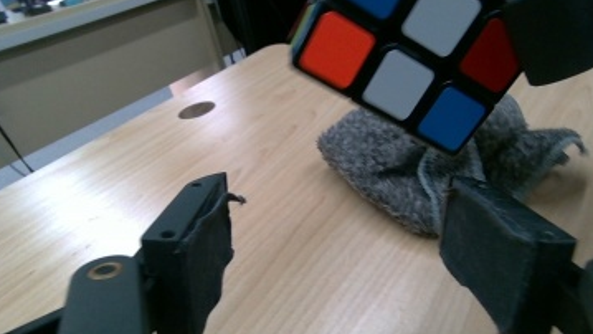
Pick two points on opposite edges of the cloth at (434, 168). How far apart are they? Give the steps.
Actual size ≈ 14.9 cm
Edges: (341, 176), (568, 158)
Apparent size = sqrt((568 - 341)^2 + (176 - 158)^2) = 228 px
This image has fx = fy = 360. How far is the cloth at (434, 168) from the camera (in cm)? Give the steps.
Depth = focal length * actual size / apparent size = 360 * 14.9 / 228 = 23.5 cm
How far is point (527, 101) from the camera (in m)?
0.32
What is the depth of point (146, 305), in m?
0.06
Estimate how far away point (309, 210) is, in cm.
26.0
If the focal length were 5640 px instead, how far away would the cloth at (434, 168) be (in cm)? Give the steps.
Depth = focal length * actual size / apparent size = 5640 * 14.9 / 228 = 368.6 cm
